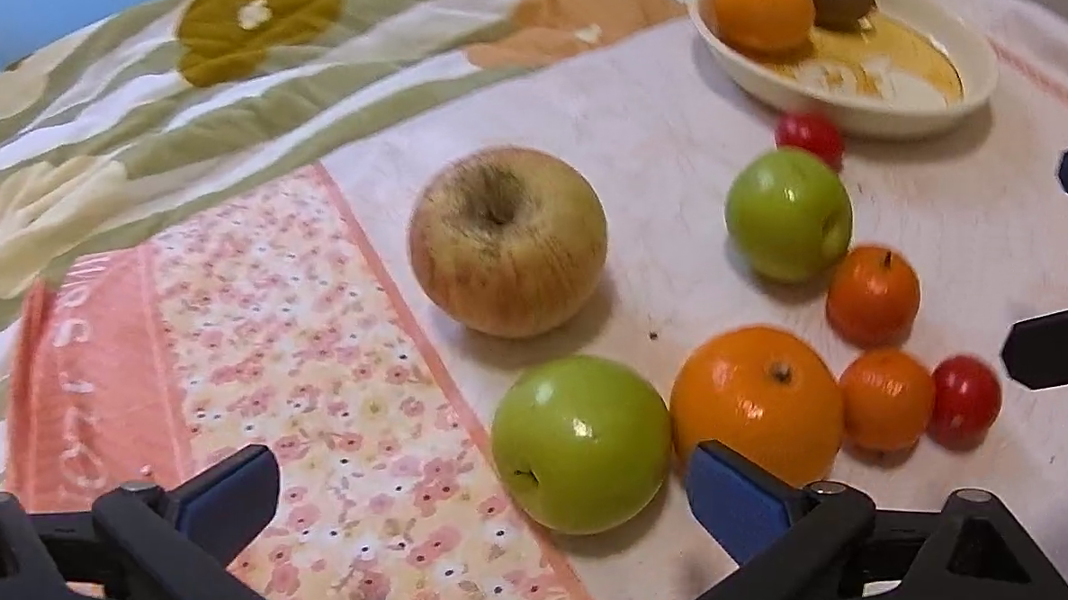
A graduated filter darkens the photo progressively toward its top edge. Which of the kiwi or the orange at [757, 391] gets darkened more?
The kiwi

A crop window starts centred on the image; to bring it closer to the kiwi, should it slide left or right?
Right

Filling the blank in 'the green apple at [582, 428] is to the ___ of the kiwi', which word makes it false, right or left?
Right

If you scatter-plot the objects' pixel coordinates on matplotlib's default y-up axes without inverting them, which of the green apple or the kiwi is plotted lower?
The kiwi

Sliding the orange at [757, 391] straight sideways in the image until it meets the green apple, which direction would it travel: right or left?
Left

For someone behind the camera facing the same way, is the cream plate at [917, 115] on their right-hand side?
Yes

